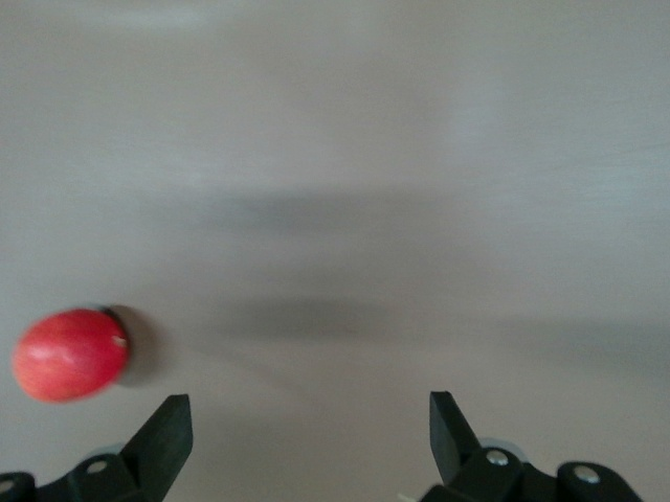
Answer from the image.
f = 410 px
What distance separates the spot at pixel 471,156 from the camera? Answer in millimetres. 272 millimetres
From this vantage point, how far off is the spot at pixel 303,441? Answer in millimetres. 334 millimetres
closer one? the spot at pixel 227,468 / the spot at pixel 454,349 the spot at pixel 454,349
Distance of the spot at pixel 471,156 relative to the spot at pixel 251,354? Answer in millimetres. 228 millimetres
